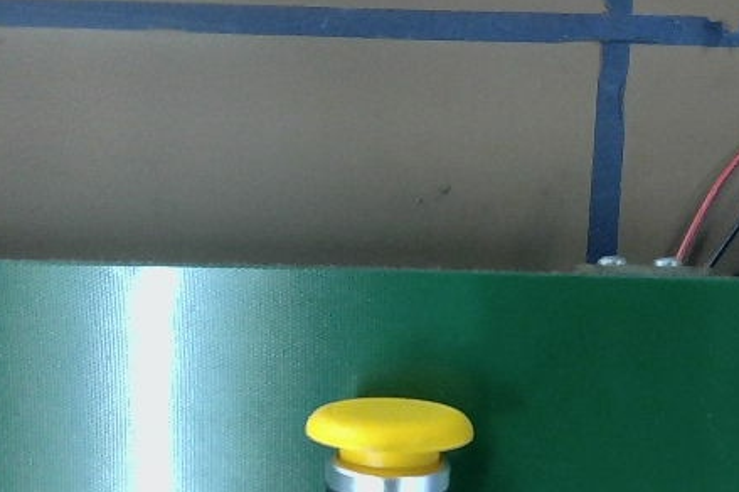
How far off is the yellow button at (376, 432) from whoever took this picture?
182 mm

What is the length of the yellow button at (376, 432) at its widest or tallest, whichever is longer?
40 mm

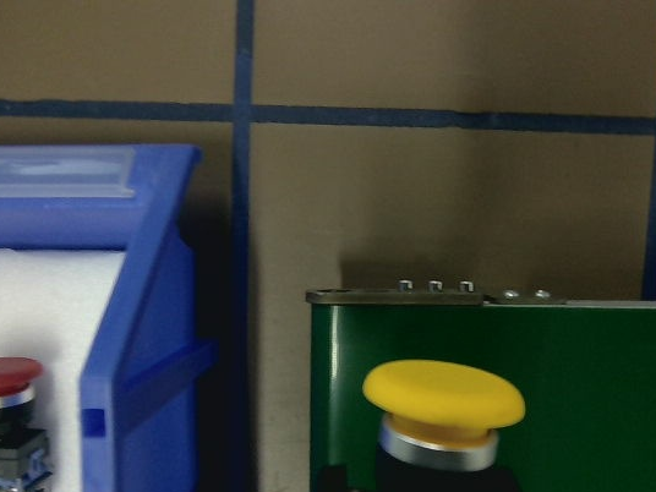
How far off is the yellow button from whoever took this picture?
144 mm

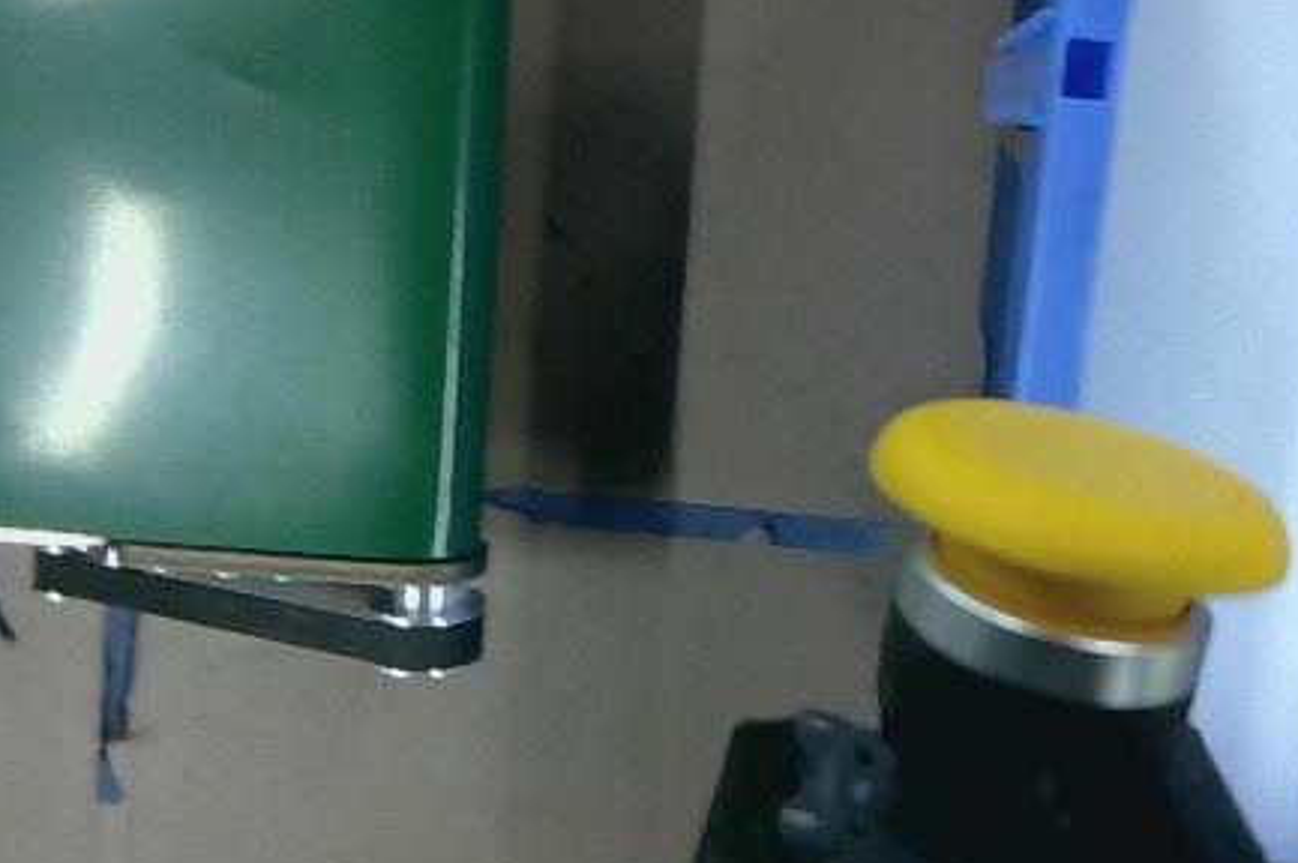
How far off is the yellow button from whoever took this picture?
140 mm

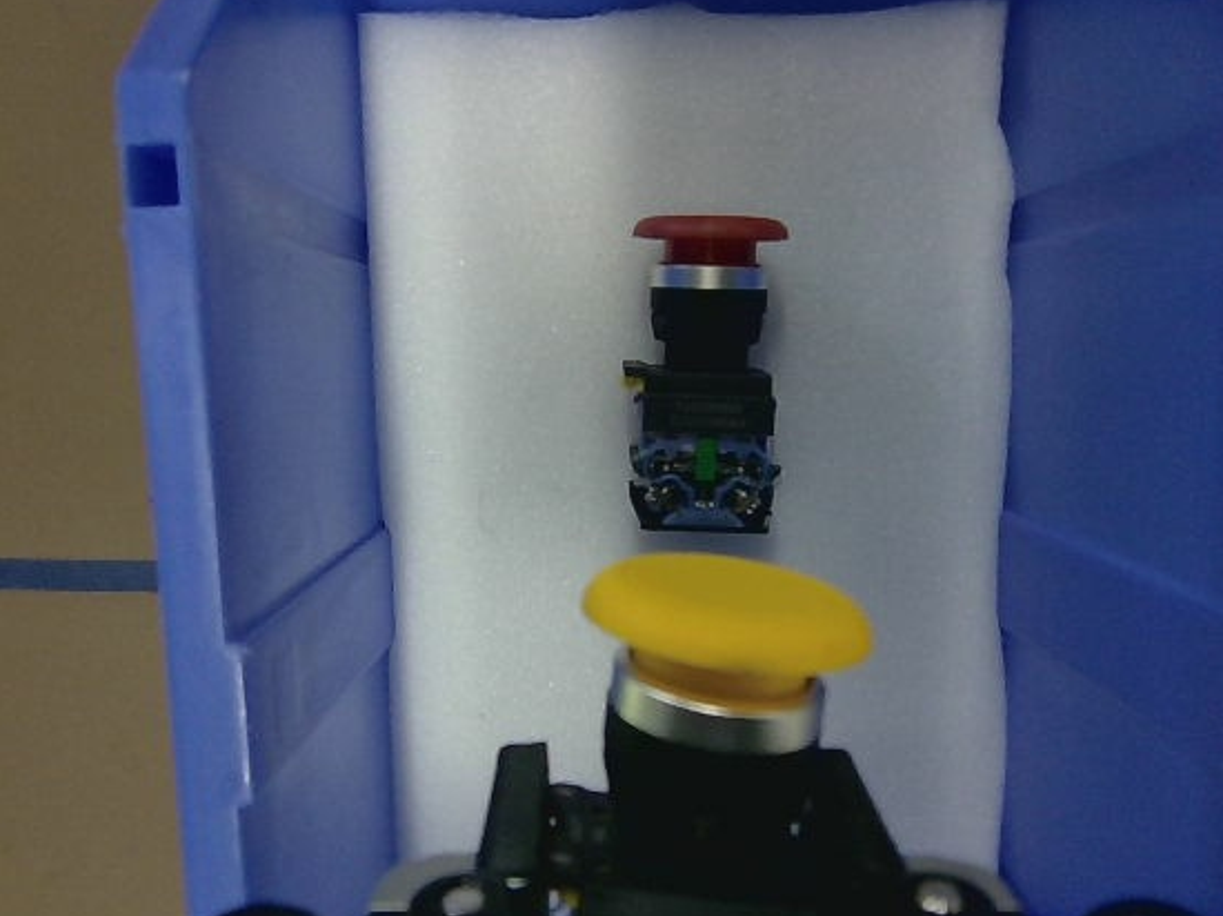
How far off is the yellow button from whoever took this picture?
145 mm

